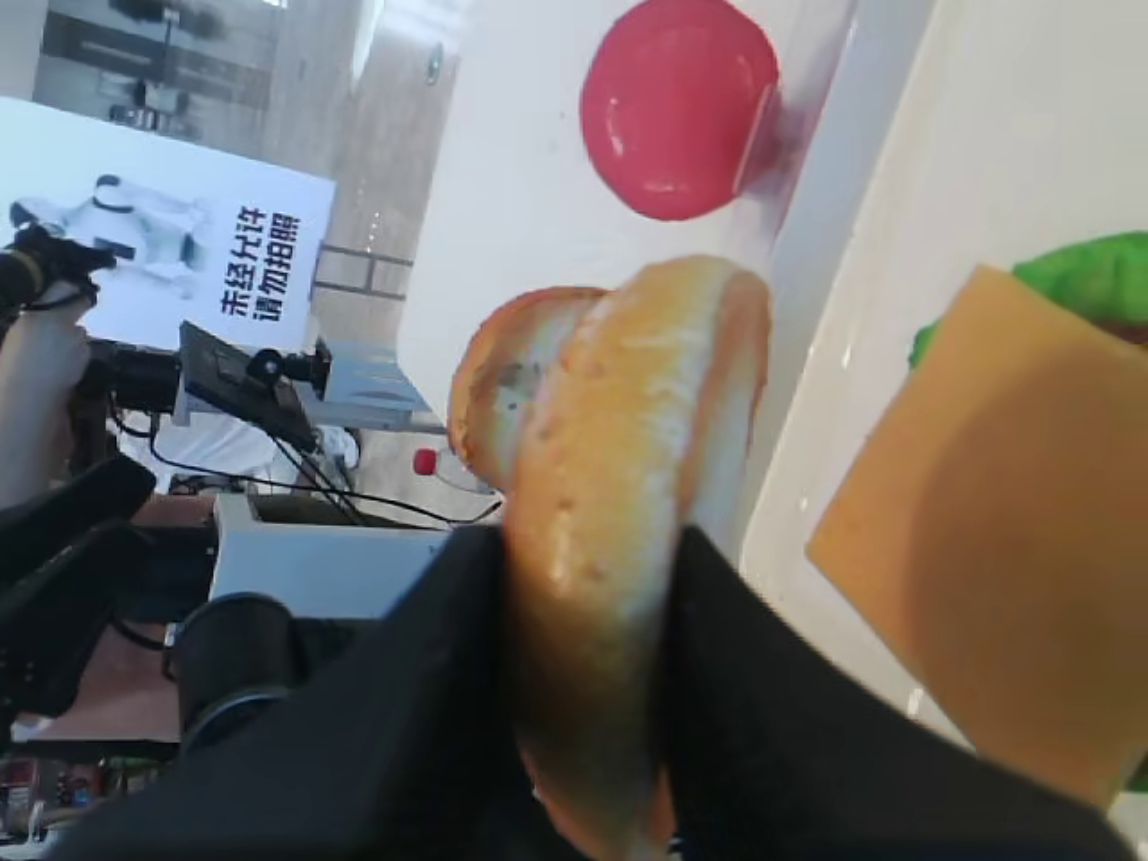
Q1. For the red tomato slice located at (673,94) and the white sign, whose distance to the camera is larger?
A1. The white sign

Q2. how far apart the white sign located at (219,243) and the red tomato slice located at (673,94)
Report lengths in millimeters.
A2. 2466 millimetres

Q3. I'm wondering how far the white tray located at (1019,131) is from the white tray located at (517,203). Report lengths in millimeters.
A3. 355 millimetres

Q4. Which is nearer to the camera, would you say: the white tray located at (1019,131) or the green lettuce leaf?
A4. The green lettuce leaf

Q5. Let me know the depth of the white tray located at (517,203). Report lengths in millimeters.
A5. 562 millimetres

